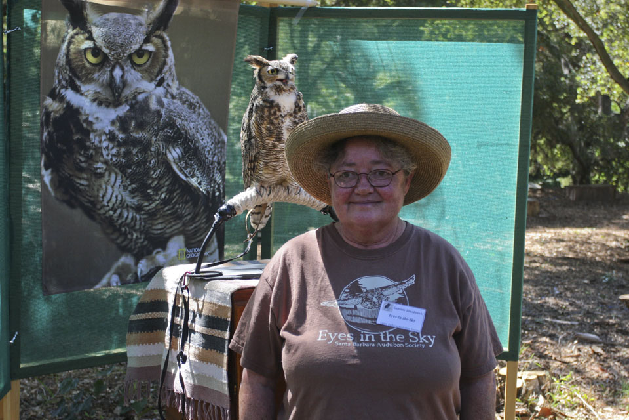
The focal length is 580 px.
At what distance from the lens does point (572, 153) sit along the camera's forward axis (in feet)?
37.0

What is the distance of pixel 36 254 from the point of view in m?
2.60

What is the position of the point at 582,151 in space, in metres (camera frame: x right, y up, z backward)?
(5.27, 1.15, -11.42)

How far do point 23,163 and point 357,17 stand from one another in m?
1.75

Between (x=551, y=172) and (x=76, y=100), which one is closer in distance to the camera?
(x=76, y=100)

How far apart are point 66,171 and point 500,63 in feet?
7.03

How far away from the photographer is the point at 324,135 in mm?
1687

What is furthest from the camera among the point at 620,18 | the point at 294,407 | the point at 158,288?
the point at 620,18

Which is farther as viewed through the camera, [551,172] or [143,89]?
[551,172]

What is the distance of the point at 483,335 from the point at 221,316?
36.3 inches

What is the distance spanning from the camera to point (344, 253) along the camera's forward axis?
164 cm

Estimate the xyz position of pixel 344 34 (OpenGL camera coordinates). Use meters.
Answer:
(0.16, 0.92, -3.04)

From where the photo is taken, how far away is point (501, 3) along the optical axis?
251 inches

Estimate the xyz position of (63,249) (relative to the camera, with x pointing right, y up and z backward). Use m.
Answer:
(-1.14, -0.18, -2.66)

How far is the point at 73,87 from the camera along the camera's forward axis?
8.46ft

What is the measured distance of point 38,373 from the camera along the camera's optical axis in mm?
2672

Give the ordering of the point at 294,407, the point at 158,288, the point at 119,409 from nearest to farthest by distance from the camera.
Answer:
the point at 294,407 → the point at 158,288 → the point at 119,409

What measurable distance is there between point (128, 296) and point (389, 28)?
1909mm

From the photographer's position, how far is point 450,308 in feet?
5.09

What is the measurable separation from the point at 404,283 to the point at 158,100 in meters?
1.73

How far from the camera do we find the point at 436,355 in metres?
1.49

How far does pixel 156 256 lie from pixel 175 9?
47.5 inches

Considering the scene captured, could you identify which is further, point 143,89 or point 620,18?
point 620,18
